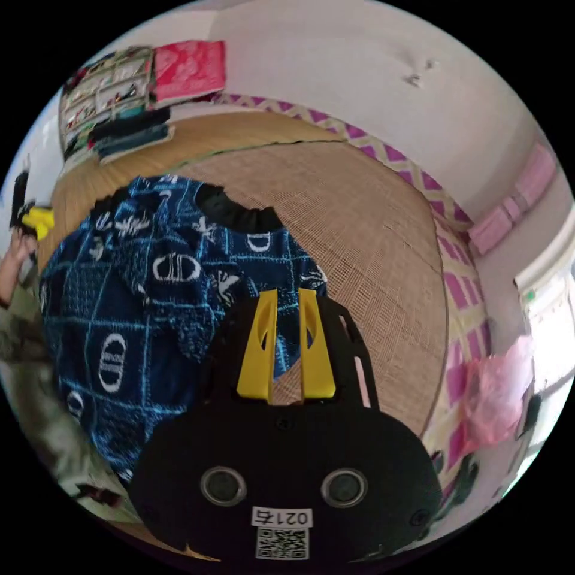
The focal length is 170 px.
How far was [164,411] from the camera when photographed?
189mm

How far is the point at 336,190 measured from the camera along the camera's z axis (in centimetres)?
64.4

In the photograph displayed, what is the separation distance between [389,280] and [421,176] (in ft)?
6.349

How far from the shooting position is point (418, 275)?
539 mm

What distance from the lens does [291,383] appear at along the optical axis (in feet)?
0.922

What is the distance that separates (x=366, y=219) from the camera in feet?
1.966

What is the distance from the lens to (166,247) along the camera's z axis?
28.9cm

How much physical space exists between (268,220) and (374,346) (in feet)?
1.342

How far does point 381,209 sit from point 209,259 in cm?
80.4

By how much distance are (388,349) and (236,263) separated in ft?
1.354

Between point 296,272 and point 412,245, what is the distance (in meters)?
0.627

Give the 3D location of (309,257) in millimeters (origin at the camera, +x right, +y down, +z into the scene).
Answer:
(50, -84, 393)

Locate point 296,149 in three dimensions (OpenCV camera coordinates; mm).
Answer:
(43, -851, 792)

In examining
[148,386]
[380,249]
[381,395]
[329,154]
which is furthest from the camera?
[329,154]

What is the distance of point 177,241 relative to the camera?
1.004ft

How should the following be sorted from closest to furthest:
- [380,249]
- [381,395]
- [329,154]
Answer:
[381,395]
[380,249]
[329,154]

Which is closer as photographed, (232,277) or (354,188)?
(232,277)

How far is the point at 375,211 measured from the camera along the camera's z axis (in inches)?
26.21

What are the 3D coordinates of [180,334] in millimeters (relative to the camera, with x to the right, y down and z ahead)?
(-184, 71, 247)

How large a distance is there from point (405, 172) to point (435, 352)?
201.0 centimetres

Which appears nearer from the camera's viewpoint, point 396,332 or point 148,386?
point 148,386

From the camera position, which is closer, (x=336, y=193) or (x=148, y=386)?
(x=148, y=386)

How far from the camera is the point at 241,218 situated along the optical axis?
40.1 cm
